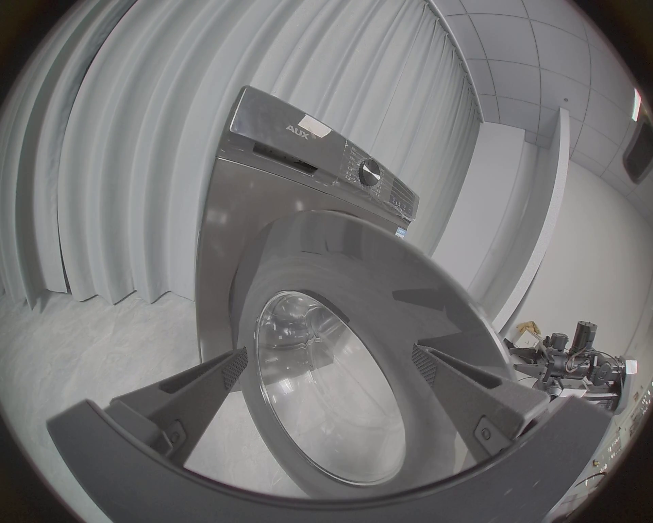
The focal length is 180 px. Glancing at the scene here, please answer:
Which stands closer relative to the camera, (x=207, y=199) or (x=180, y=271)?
(x=207, y=199)

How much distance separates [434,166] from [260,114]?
6.017 feet

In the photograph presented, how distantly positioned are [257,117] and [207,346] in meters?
0.484

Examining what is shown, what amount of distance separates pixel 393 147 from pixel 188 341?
162.6 cm

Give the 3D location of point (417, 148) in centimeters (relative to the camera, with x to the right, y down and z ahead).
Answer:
(74.8, -91.7, 119.4)

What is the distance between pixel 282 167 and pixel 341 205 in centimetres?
15.4

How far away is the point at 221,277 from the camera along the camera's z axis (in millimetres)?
308

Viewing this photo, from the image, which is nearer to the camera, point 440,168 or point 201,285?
point 201,285

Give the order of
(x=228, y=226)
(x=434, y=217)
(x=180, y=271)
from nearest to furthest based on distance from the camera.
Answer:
(x=228, y=226), (x=180, y=271), (x=434, y=217)

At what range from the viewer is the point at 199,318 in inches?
12.41

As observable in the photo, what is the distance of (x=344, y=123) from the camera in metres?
0.791

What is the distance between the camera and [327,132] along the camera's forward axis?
0.934 feet

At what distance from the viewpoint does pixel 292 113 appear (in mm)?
236

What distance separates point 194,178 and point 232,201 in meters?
0.543

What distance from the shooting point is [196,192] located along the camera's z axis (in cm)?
59.6

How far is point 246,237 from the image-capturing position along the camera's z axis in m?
0.302

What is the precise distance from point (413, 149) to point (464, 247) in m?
1.679

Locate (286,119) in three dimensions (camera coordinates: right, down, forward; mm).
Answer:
(-64, -229, 235)

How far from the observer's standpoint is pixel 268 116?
0.217 meters

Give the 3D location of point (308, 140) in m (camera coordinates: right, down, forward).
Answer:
(-0.029, -0.209, 0.270)

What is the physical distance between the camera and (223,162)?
222mm

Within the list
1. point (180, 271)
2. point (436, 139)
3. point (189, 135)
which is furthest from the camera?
point (436, 139)

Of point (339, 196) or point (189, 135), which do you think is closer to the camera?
point (339, 196)
